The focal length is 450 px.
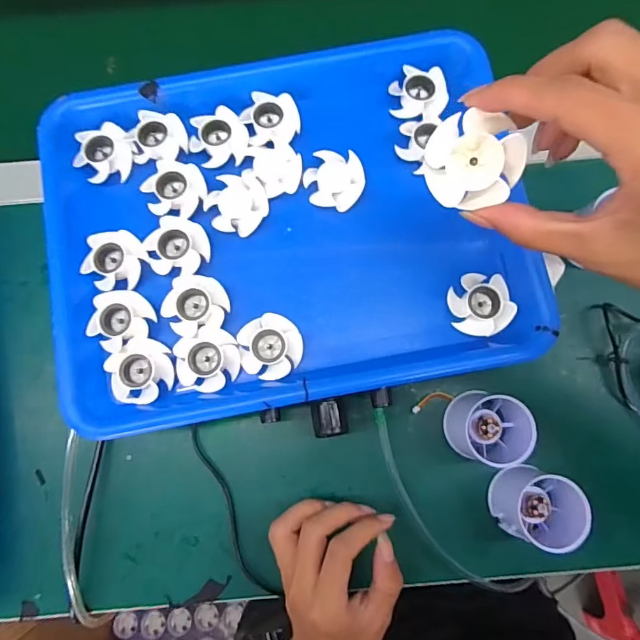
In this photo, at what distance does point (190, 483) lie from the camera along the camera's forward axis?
372 millimetres

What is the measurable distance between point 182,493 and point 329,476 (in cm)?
12.1

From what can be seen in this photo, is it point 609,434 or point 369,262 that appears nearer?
point 369,262

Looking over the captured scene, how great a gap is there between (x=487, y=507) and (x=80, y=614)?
331 mm

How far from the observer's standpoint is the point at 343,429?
0.348 m

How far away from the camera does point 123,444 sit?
38.1 cm

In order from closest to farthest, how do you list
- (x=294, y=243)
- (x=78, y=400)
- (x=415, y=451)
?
1. (x=78, y=400)
2. (x=294, y=243)
3. (x=415, y=451)

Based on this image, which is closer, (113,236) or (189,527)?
(113,236)

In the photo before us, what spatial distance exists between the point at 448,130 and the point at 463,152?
0.013 m

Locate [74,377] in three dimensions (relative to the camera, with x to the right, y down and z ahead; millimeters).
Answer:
(-164, 39, 303)

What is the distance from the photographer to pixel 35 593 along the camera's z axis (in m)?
0.365

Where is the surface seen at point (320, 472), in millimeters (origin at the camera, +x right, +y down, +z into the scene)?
(1, 127, 378)

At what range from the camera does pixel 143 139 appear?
1.122 ft

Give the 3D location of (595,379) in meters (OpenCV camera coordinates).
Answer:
(0.235, 0.051, 0.388)

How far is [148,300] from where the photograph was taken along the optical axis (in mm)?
324

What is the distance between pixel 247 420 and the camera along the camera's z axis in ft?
1.262

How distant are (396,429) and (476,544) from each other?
109 millimetres

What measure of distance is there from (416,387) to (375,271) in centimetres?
11.3

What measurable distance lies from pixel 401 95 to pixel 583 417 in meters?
0.306

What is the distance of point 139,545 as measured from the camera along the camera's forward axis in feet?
1.204

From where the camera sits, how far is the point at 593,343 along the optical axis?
399mm

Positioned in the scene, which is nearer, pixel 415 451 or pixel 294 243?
pixel 294 243

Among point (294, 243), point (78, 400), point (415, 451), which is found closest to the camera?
point (78, 400)
